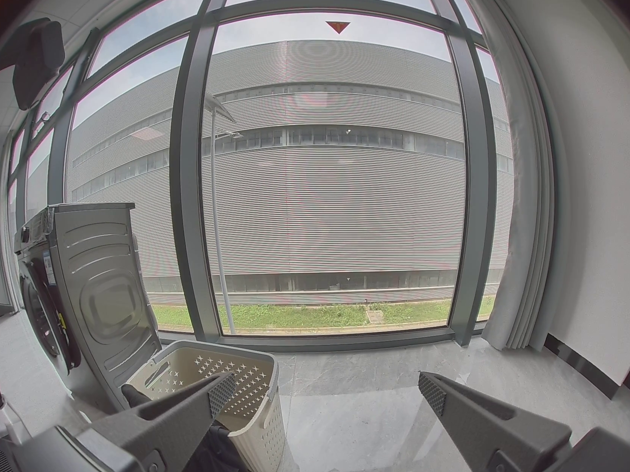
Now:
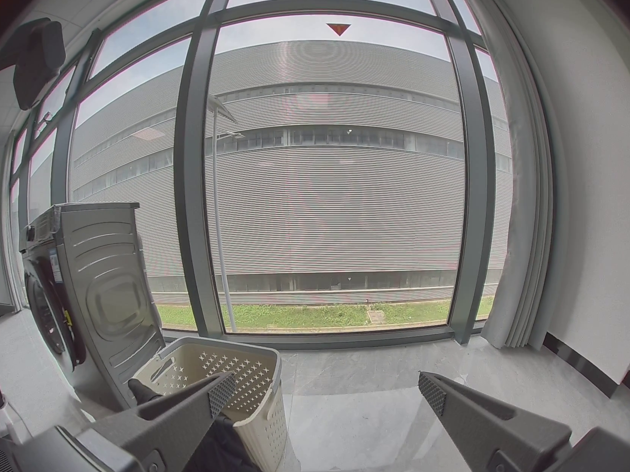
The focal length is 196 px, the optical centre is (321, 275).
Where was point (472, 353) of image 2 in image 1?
[473, 355]
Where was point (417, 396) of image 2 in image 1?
[418, 397]
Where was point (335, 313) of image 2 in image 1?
[334, 313]
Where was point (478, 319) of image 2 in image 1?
[479, 319]
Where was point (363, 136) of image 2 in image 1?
[362, 136]
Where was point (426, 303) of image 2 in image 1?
[425, 303]
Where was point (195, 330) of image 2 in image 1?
[191, 332]
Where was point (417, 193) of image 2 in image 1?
[417, 193]
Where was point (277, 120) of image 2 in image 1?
[275, 120]
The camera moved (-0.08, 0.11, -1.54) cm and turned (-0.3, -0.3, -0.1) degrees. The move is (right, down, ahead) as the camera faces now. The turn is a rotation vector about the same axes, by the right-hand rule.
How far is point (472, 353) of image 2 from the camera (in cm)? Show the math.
Match in image 1: (473, 355)
Lens distortion: too large to triangulate
Depth by eye: about 91.4 cm
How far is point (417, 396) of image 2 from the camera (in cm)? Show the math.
Match in image 1: (418, 397)
Lens distortion: too large to triangulate
Depth by eye: about 70.6 cm
